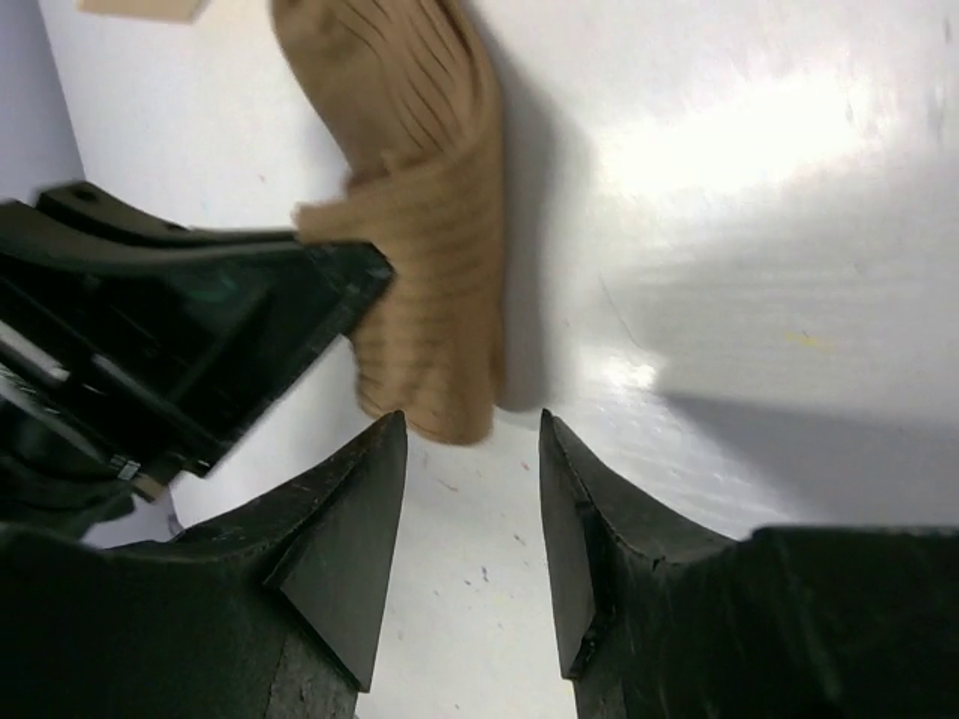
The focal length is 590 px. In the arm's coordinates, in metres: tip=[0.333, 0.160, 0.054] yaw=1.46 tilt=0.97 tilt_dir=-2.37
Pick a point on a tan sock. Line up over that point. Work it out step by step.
Tan sock: pixel (394, 74)
Going straight down, the gripper lands at: (579, 389)
Gap right in the picture ≈ -0.074 m
Gap up in the picture ≈ 0.091 m
Picture right, in the arm's axes = (cos(yaw), sin(yaw)) = (cos(1.46), sin(1.46)) = (0.111, 0.994)
Picture up, in the arm's axes = (-sin(yaw), cos(yaw)) = (-0.994, 0.111)
Move = gap right · picture right + gap up · picture up = -0.074 · (0.111, 0.994) + 0.091 · (-0.994, 0.111) = (-0.099, -0.063) m
New position = tip + move = (0.333, 0.160) + (-0.099, -0.063) = (0.234, 0.097) m
Length of the move = √((-0.099)² + (-0.063)²) = 0.117 m
Lined up to begin with (within 0.02 m)? 0.117 ≥ 0.02, so no
